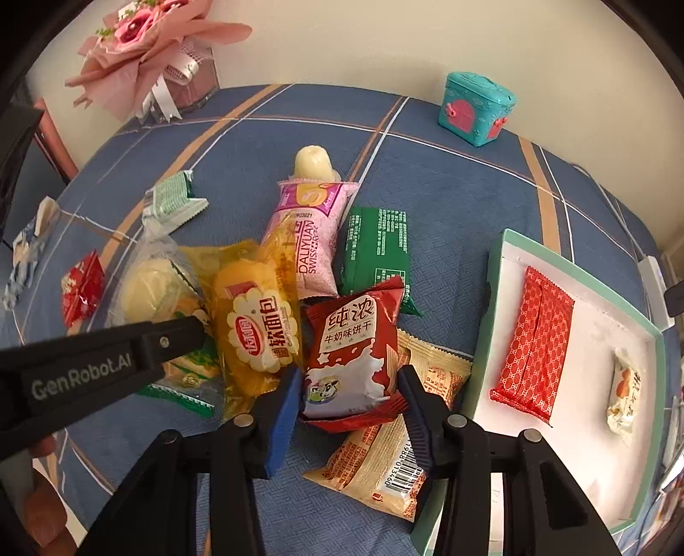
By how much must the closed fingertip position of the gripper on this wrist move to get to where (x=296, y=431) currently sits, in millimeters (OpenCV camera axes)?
(-31, 42, 14)

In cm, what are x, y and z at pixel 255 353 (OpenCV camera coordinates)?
(-4.3, 2.4, 11.7)

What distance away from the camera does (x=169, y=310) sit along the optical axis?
0.135m

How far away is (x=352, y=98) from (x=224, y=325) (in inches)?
14.53

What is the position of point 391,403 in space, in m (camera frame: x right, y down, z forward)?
(0.018, 0.040, 0.098)

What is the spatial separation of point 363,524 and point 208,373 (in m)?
0.131

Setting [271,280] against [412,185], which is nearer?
[271,280]

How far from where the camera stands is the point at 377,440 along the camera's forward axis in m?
0.114

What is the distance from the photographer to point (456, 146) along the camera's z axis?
257 millimetres

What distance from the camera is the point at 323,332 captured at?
0.441ft

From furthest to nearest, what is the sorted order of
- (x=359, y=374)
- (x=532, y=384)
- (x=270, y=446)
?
(x=532, y=384) > (x=359, y=374) > (x=270, y=446)

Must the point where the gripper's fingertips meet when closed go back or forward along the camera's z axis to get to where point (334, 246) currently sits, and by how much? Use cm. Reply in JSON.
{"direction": "forward", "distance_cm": 4.2}

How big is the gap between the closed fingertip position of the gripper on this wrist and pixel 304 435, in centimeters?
5.3

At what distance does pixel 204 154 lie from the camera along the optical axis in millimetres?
249

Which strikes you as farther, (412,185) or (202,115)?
(202,115)

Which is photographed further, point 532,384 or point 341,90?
point 341,90

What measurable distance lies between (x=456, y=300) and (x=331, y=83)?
1.357 ft

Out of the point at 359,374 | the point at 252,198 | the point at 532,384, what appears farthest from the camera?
the point at 252,198

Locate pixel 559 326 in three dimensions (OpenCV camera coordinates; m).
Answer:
(0.170, 0.020, 0.158)

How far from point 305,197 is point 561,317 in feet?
0.726

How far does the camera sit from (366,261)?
0.162 meters

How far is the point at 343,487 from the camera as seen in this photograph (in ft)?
0.350

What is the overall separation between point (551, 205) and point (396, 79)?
11.76 inches

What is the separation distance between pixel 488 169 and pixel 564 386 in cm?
23.8

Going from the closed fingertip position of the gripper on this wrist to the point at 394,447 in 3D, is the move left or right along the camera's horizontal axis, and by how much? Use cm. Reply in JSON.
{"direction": "right", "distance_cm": 2.2}

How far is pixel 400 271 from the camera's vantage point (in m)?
0.159

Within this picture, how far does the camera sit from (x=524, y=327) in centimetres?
15.8
